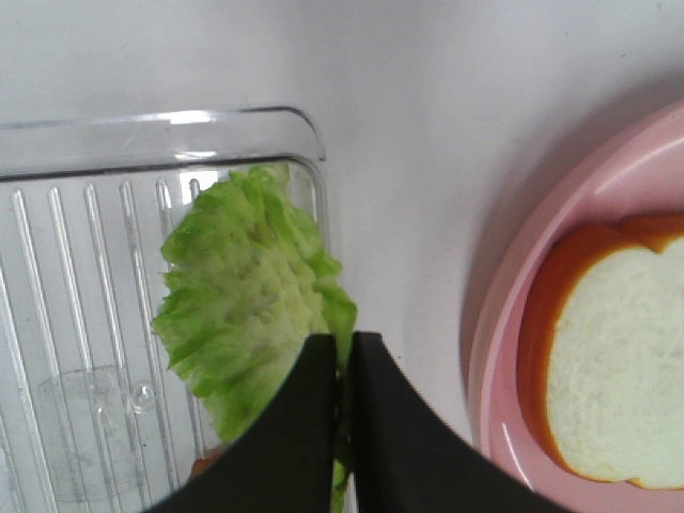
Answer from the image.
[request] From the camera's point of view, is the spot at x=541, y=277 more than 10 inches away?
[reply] No.
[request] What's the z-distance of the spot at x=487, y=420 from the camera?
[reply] 7.0 inches.
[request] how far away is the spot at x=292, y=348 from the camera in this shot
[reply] 7.0 inches.
